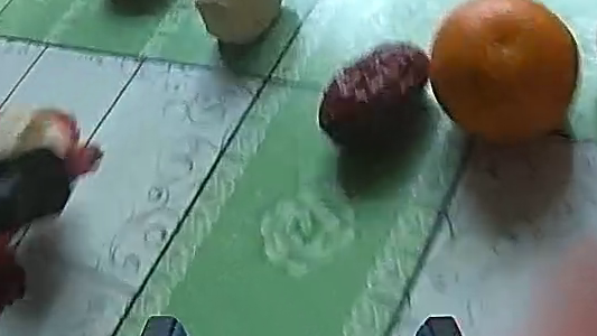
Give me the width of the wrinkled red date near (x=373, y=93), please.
18 millimeters.
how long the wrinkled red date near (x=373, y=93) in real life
29 millimeters.
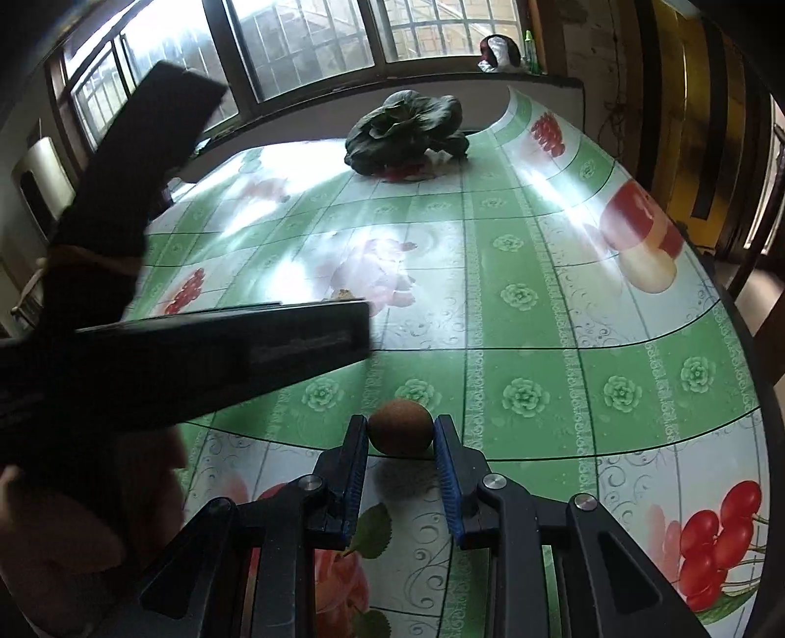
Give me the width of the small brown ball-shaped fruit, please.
25 millimeters.
